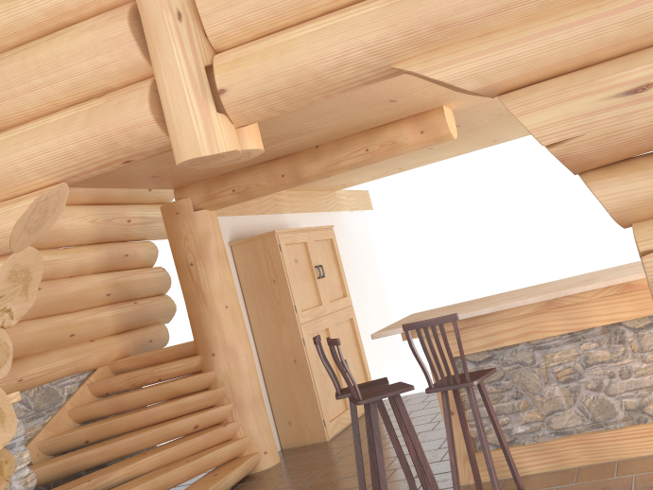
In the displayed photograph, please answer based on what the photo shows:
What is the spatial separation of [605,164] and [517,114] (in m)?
0.52

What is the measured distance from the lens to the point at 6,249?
5595 millimetres

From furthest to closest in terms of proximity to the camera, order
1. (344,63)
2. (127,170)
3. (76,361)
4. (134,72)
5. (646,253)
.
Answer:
1. (76,361)
2. (127,170)
3. (134,72)
4. (344,63)
5. (646,253)

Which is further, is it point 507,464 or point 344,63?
point 507,464

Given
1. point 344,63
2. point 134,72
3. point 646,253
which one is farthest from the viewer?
point 134,72

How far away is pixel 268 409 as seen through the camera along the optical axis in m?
9.46

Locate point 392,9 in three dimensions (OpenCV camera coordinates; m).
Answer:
(0.35, -1.25, 4.47)

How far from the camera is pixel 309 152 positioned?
831 cm

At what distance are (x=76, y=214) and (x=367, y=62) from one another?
536 cm

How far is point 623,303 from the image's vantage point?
570cm

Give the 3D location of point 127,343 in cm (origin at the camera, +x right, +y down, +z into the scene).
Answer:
(-218, 108, 934)

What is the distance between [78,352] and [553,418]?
16.2 feet

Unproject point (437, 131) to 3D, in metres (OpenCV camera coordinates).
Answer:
(1.04, -1.06, 7.83)

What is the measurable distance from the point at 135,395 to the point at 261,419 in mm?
1296

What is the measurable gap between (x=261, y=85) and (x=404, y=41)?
2.83 feet

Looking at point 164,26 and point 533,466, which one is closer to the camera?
point 164,26

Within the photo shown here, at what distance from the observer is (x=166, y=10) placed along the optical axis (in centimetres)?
487

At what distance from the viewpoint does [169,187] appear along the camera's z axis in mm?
8679

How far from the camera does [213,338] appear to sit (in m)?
8.71

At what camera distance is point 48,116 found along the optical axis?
5384 millimetres

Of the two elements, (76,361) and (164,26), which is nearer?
(164,26)

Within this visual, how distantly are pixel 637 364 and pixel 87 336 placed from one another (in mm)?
5566

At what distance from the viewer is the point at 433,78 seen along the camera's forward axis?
14.6ft
